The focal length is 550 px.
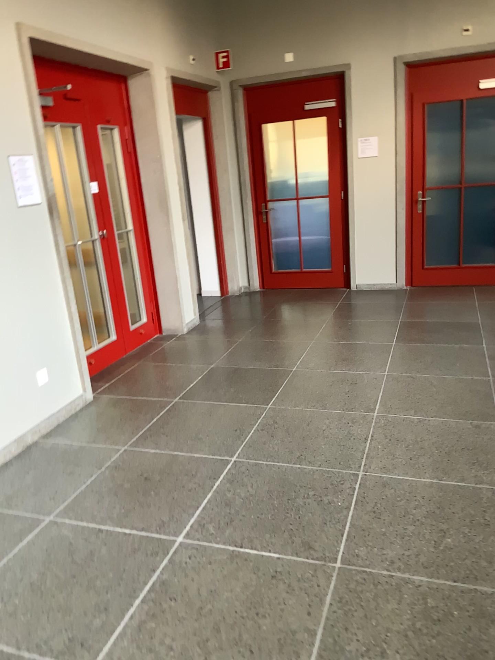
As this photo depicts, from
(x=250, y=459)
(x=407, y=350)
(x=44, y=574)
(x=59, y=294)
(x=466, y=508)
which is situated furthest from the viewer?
(x=407, y=350)

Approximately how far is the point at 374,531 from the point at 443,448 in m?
0.81

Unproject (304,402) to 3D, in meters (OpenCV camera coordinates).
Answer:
(0.37, 0.49, 3.65)

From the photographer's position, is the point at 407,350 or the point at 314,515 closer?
the point at 314,515

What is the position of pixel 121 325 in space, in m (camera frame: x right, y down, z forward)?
(-1.12, -0.03, 4.84)

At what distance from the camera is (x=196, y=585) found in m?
2.12

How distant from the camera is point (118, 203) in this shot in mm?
4816

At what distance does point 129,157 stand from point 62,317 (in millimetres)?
1915

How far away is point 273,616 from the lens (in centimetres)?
194

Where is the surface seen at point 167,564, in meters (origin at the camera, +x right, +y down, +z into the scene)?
(-0.33, 0.97, 2.24)

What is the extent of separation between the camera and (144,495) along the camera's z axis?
2.75 meters

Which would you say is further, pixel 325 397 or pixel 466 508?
pixel 325 397

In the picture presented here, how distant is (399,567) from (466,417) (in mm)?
1380

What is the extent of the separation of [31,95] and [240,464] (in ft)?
8.31

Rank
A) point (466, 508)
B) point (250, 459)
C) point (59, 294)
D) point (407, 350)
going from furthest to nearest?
point (407, 350)
point (59, 294)
point (250, 459)
point (466, 508)

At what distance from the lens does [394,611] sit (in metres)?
1.92

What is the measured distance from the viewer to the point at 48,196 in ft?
11.7

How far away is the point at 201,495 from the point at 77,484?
0.70m

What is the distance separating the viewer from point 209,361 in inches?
179

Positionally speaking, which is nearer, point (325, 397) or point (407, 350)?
point (325, 397)

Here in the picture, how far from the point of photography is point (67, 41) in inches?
149

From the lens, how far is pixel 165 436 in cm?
335

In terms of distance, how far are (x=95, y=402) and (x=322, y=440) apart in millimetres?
1726
